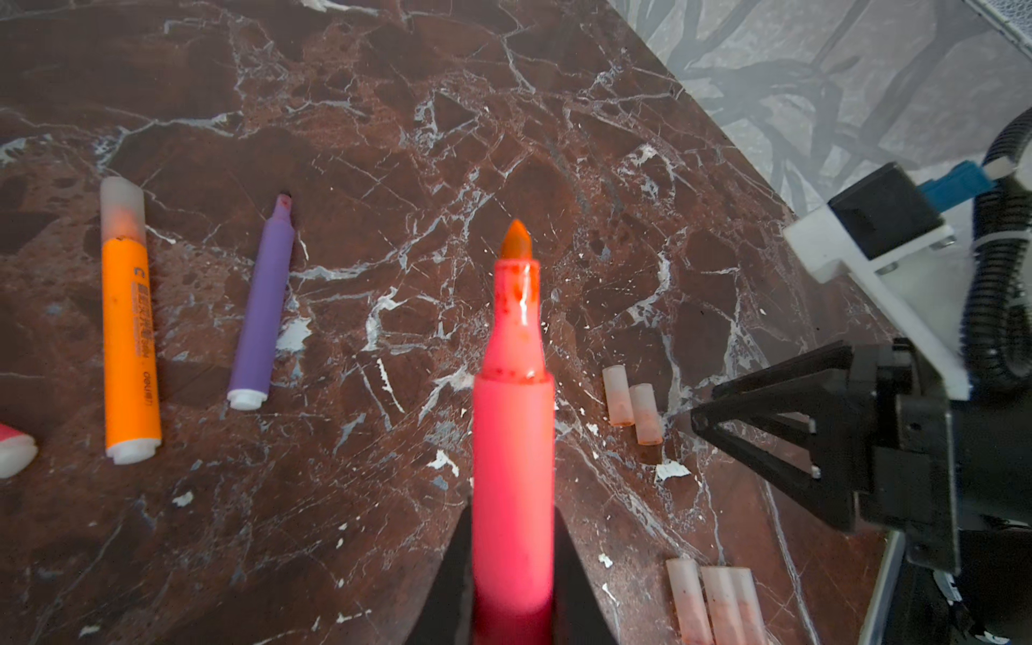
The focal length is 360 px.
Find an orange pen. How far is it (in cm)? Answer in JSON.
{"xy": [130, 370], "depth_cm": 15.3}
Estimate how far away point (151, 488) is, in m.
0.150
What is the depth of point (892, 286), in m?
0.157
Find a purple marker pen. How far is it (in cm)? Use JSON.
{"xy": [256, 348], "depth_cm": 17.3}
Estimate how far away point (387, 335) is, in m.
0.211
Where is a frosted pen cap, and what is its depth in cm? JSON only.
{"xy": [123, 222], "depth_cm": 17.7}
